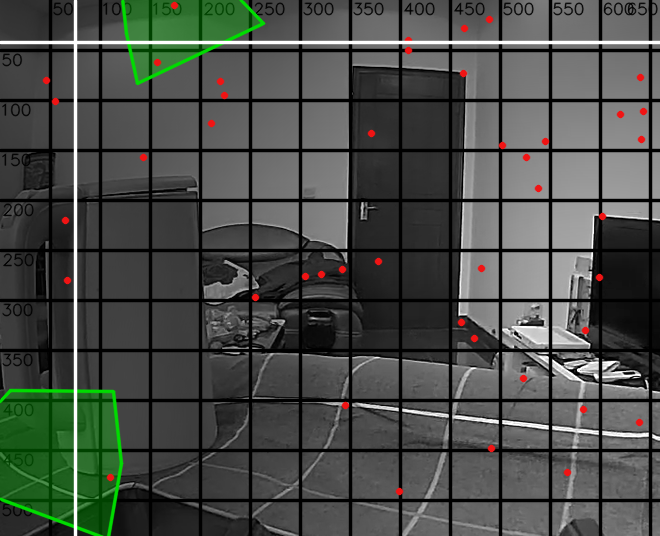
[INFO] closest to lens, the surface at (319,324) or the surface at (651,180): surface at (651,180)
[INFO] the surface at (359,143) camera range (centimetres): 431
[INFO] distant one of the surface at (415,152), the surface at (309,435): surface at (415,152)
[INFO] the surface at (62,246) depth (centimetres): 37
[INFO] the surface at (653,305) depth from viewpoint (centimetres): 161
